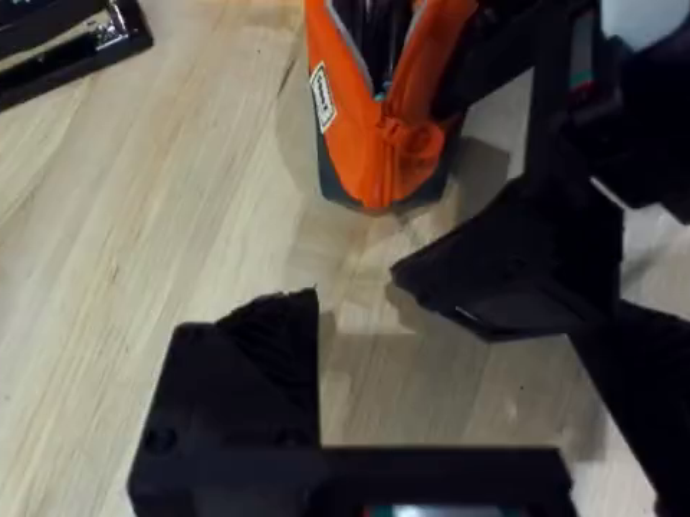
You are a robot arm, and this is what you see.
Query: how far between the surface at 410,302 and the bag at 381,131
A rough figure will do.
Result: approx. 11cm
Query: Need depth of the bag at 381,131 from the camera. A rough figure will do.
Result: approx. 25cm
Query: Tell me how far it is between the black stapler at 13,58 and the surface at 233,487. A rough figure will do.
Result: approx. 39cm
